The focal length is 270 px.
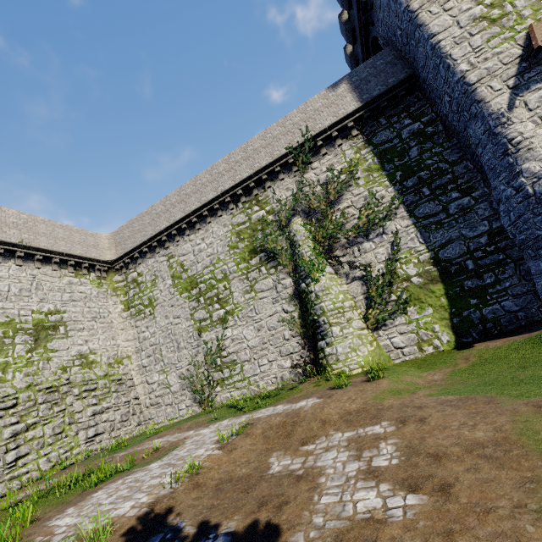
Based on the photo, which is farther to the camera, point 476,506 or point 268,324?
point 268,324

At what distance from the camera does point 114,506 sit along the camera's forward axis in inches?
256

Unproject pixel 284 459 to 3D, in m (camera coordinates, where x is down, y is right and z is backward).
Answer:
(4.97, 0.35, -7.14)

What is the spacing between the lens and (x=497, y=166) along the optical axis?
1102 cm

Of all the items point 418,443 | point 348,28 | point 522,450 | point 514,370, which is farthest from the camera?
point 348,28

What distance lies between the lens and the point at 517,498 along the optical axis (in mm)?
3518

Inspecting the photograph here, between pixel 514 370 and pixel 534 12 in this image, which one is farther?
pixel 534 12

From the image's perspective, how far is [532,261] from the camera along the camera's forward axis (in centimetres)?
1082

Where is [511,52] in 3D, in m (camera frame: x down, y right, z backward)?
(-8.84, 9.73, -10.95)

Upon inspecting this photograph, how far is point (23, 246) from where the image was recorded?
16.9m

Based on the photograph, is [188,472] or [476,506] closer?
[476,506]

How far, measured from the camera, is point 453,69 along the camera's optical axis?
11.8 m

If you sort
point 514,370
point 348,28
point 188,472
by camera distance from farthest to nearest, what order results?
point 348,28, point 514,370, point 188,472

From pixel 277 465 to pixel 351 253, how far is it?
11089mm

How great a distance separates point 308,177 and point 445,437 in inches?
581

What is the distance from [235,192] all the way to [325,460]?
16.1 m

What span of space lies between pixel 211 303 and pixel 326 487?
14.3 meters

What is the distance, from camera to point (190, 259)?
64.6 ft

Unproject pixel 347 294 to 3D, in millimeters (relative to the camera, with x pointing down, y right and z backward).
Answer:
(1264, 4160, -14711)

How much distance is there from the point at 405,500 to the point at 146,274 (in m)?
21.0

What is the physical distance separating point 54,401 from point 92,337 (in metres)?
4.68

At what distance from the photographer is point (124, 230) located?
2223 cm

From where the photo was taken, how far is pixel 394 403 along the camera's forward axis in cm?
833
